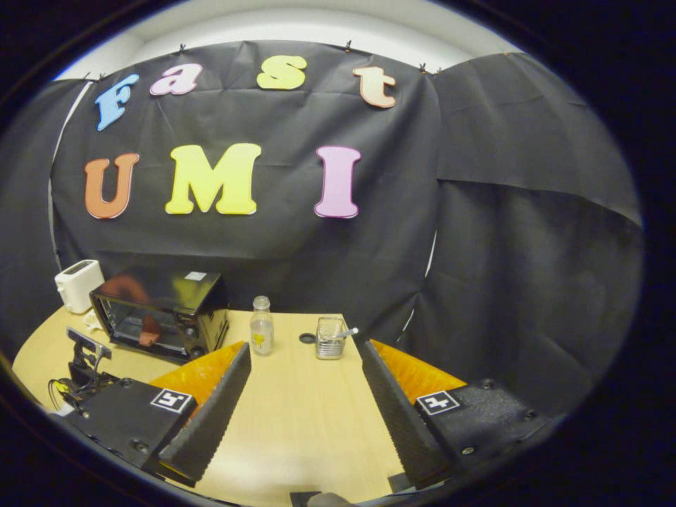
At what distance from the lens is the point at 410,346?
950 millimetres

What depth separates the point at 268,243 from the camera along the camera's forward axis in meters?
0.80

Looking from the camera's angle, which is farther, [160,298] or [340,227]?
[340,227]

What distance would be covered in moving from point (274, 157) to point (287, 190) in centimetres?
15.3

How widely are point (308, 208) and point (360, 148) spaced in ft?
1.09

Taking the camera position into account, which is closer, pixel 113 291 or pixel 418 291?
pixel 113 291

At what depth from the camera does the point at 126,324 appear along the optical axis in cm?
39.7

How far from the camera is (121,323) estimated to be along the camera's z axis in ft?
1.27

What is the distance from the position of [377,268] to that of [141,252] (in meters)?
0.98

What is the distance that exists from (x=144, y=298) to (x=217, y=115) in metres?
0.77

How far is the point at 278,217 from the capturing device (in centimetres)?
78.4

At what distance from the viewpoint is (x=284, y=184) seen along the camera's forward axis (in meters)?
0.76

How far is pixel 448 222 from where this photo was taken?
812mm

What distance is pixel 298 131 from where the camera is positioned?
0.72 meters

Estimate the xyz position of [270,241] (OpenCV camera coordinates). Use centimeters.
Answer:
(-24.7, -4.9, 79.6)

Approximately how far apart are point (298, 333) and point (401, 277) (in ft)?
1.72

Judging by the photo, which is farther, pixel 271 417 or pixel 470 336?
pixel 470 336

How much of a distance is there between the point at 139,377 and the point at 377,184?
1052mm

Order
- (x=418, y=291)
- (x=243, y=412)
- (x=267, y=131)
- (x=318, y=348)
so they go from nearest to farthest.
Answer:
(x=243, y=412) → (x=318, y=348) → (x=267, y=131) → (x=418, y=291)

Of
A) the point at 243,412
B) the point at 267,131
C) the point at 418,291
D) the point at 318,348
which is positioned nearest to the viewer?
the point at 243,412

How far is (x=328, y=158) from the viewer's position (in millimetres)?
766

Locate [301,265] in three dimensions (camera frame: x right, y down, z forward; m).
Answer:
(-0.140, 0.053, 0.848)

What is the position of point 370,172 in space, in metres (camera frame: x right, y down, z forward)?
(0.132, -0.344, 0.801)
